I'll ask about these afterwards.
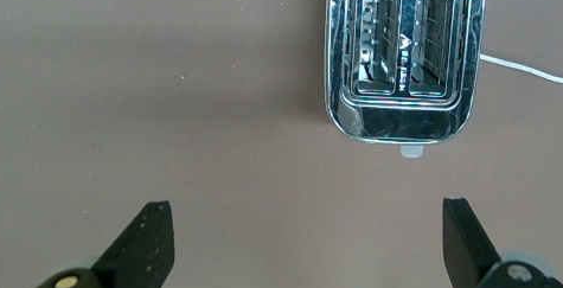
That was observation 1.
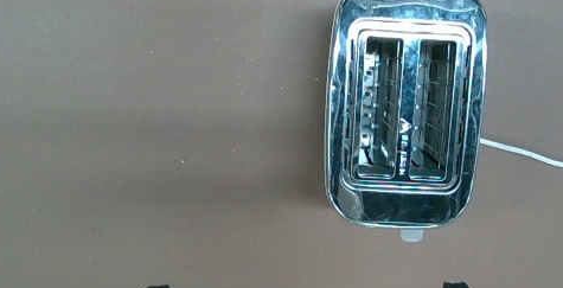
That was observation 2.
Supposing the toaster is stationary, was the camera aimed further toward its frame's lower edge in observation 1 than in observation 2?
Yes
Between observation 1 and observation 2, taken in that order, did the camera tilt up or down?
Up
